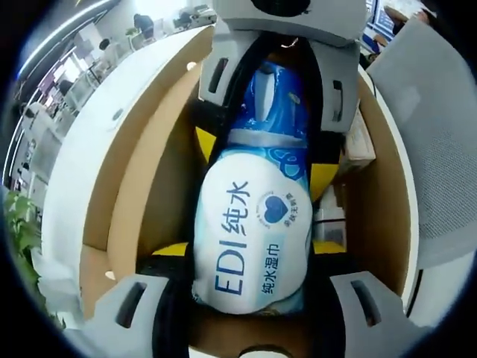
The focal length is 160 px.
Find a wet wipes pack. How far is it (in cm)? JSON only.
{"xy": [254, 214], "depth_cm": 9.4}
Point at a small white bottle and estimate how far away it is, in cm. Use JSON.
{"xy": [329, 218], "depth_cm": 11.6}
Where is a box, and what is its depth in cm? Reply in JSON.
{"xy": [150, 215], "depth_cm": 7.5}
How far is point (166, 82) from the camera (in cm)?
22.8
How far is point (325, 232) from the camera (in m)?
0.111
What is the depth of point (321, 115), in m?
0.085
